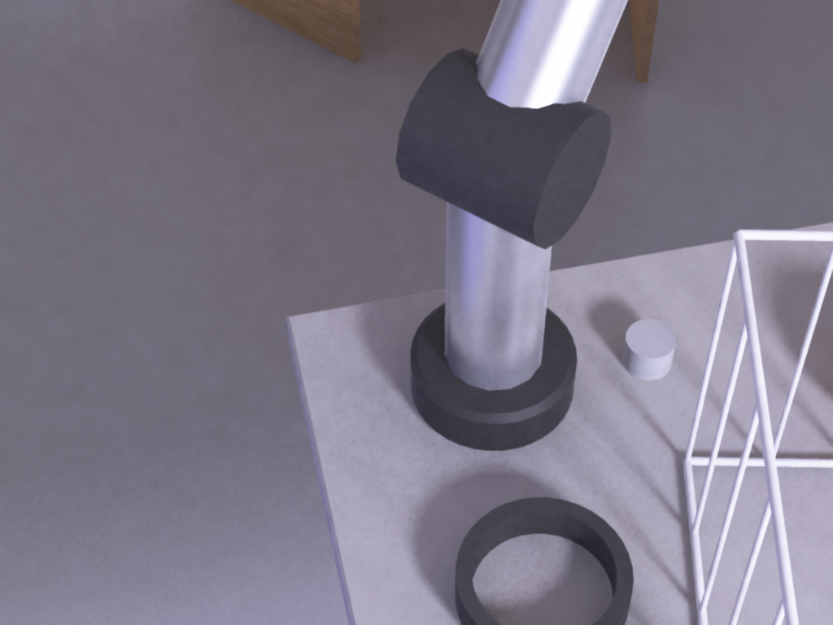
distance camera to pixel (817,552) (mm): 860
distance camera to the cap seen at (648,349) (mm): 921
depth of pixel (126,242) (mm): 1939
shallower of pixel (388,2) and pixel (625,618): pixel (625,618)
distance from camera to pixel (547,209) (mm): 750
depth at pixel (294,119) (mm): 2072
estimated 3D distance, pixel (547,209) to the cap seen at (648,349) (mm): 199
